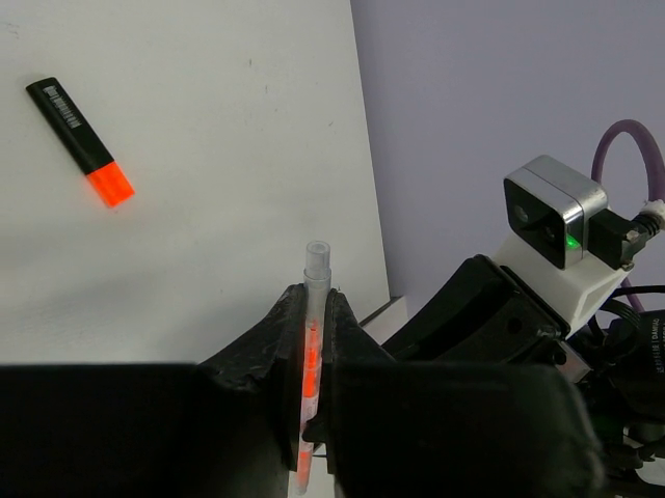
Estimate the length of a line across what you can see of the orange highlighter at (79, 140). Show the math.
Physical size ≈ 2.5 cm
Endpoints: (67, 149), (94, 130)
Size in pixels = √((94 − 67)² + (149 − 130)²) = 33 px
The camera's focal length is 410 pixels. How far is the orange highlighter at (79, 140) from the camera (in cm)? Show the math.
Depth = focal length × physical size ÷ size in pixels = 410 × 2.5 ÷ 33 = 31.1 cm
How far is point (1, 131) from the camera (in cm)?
28.8
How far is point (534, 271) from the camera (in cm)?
20.4
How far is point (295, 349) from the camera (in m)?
0.093
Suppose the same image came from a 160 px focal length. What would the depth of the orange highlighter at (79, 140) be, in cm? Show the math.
Depth = focal length × physical size ÷ size in pixels = 160 × 2.5 ÷ 33 = 12.1 cm
